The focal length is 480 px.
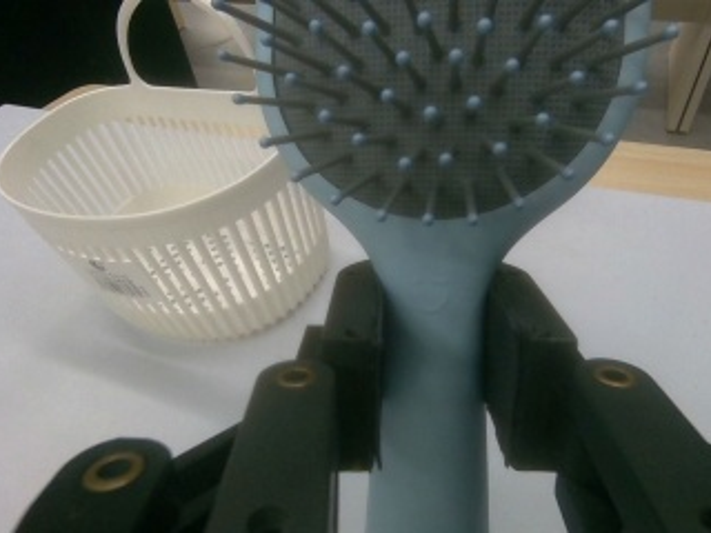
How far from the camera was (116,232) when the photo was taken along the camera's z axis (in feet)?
0.69

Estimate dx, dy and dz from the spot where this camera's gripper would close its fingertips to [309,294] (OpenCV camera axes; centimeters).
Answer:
(-4.3, 1.0, 18.6)

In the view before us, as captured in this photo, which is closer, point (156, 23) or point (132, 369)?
point (132, 369)

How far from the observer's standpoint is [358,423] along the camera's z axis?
0.08m

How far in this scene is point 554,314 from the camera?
79 millimetres

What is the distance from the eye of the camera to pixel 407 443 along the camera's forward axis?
0.297 feet

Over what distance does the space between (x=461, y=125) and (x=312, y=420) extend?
52 mm

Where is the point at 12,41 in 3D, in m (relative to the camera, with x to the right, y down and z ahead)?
(-0.764, -0.504, 1.122)

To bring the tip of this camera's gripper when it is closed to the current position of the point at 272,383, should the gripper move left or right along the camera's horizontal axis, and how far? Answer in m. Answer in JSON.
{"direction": "left", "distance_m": 0.028}

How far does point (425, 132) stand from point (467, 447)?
2.31 inches

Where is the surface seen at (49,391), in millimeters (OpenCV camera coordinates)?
(-170, 70, 279)

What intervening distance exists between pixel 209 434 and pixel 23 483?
9.1cm

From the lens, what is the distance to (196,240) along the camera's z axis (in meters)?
0.22

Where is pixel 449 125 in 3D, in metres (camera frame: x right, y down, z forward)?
(0.016, -0.023, 0.080)

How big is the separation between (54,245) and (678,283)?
33.3 centimetres

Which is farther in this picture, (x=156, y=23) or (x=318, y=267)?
(x=156, y=23)

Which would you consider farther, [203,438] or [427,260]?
[203,438]

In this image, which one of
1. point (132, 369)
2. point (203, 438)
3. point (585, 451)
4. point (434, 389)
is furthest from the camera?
point (132, 369)

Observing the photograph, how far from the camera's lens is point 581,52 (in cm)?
7.4

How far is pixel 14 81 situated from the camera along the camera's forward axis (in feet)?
3.75

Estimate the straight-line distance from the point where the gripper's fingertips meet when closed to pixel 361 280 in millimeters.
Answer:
23

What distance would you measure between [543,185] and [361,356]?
42 mm

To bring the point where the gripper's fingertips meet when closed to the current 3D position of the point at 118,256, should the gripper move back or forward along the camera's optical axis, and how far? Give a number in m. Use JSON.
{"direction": "forward", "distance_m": 0.114}

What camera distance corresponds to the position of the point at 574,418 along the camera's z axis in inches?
2.70

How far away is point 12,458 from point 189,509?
25.2 cm

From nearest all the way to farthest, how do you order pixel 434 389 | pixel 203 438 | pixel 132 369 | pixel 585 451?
pixel 585 451, pixel 434 389, pixel 203 438, pixel 132 369

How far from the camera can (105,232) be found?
0.21 metres
